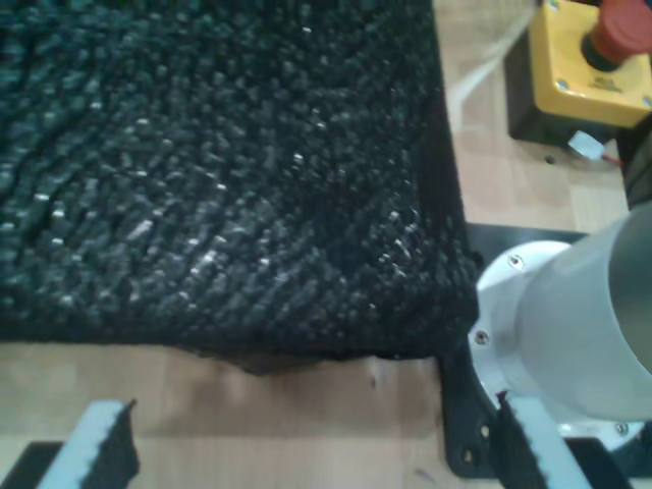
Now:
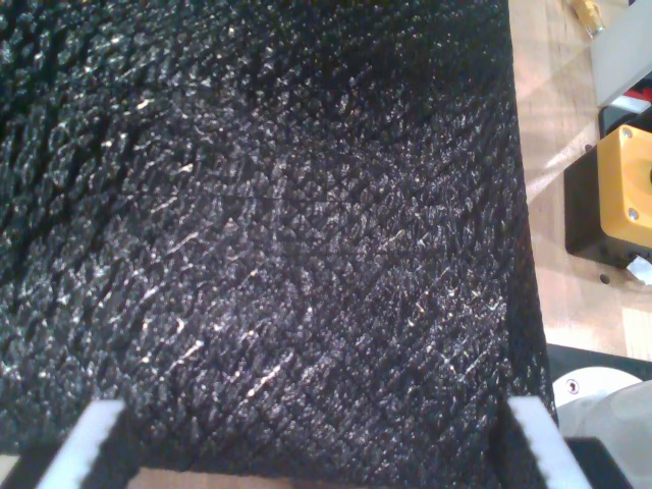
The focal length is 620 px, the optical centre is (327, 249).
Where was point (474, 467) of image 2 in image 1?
[387, 323]
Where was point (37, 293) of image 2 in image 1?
out of view
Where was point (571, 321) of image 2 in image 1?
[515, 203]
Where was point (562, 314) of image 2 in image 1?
[506, 198]
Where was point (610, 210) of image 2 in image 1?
[542, 85]
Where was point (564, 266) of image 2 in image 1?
[508, 152]
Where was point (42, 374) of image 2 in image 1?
out of view
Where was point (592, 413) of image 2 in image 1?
[531, 281]
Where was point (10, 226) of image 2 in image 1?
out of view
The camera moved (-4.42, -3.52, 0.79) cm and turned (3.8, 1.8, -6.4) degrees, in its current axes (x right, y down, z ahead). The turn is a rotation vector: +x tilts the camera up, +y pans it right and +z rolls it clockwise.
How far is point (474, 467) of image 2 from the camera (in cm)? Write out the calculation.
In image 1: (387, 323)
Lens distortion: small
Without the rotation = (387, 323) rotated by (-3.8, -1.8, 6.4) degrees = (357, 370)
Shift in x = 357 - 474 = -117 px
Pixels from centre = 357 - 327 = 30 px
Depth = (focal length · move right - pixels from centre · move ahead) / shift = (620 · (-4.42) - 30 · 0.79) / (-117) = (-2740.4 - 23.7) / (-117) = -2764.1 / (-117) = 23.6 cm
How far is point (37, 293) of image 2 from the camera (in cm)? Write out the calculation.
In image 1: out of view, so can't triangulate
Depth ≈ 21.5 cm
